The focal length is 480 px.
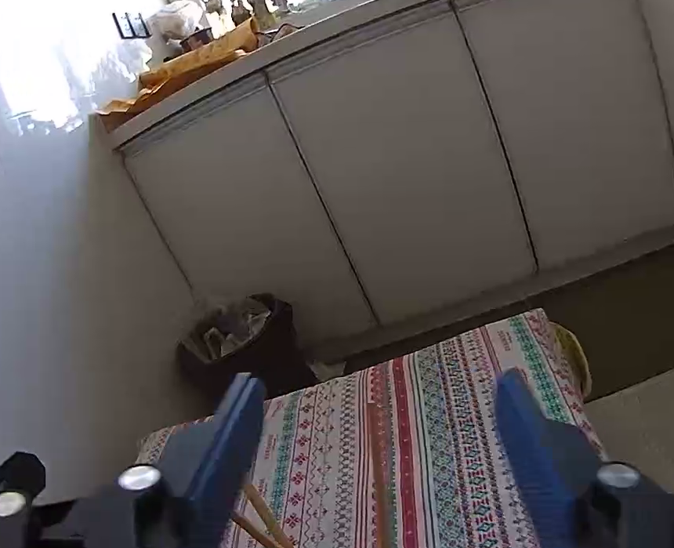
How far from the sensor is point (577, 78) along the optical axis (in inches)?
33.01

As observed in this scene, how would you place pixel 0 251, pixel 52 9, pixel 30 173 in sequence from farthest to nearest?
pixel 52 9
pixel 30 173
pixel 0 251

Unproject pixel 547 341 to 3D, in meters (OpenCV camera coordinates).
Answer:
(0.248, 0.081, 0.533)

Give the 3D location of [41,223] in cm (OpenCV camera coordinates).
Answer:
(-53.0, -8.5, 74.6)

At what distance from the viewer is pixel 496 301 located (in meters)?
1.096

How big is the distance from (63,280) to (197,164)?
39.6 centimetres

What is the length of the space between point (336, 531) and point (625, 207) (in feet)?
3.071

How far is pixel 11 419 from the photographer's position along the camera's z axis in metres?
0.564

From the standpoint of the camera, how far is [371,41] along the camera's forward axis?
0.863 metres

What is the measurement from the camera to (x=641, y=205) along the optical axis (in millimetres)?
947

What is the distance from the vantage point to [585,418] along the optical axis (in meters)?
0.412

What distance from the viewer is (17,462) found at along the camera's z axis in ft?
0.511

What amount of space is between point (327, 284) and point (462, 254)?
0.316 m

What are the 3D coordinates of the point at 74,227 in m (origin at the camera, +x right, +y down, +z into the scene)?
(-0.507, -0.085, 0.829)

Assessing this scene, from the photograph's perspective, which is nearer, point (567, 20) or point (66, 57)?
point (567, 20)

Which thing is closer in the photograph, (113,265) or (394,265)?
(113,265)

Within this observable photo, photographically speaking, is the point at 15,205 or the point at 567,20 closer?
the point at 15,205

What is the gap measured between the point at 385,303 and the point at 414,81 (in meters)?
0.503

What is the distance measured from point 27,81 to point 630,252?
139.0 centimetres

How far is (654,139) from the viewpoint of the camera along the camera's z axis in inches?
34.21

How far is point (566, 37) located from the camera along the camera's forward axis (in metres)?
0.804

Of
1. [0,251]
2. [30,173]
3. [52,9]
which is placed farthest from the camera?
[52,9]

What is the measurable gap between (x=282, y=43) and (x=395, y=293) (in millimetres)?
602
